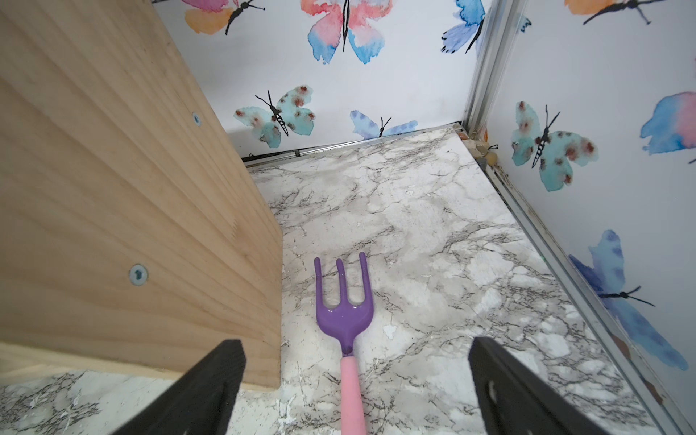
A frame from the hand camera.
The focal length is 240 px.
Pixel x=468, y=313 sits 288mm from the camera.
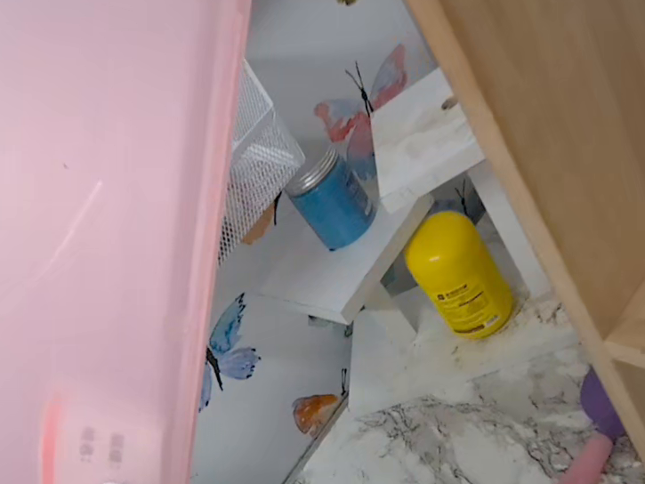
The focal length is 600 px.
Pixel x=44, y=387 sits 167mm from the camera.
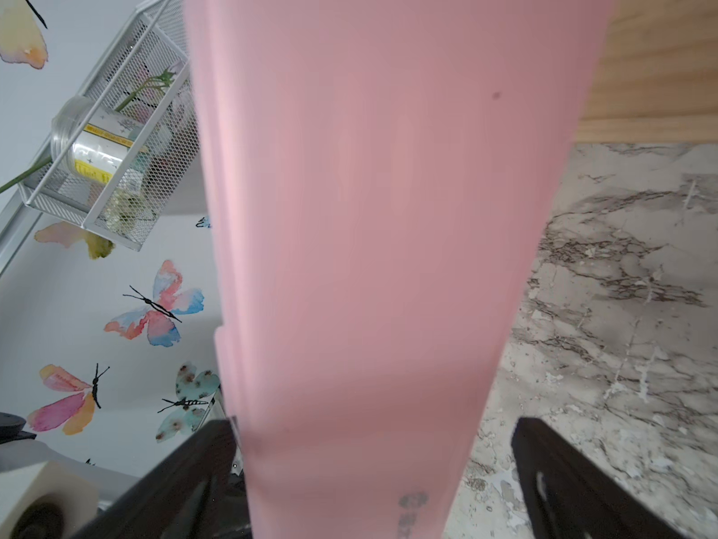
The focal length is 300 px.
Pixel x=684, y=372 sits 233mm from the camera.
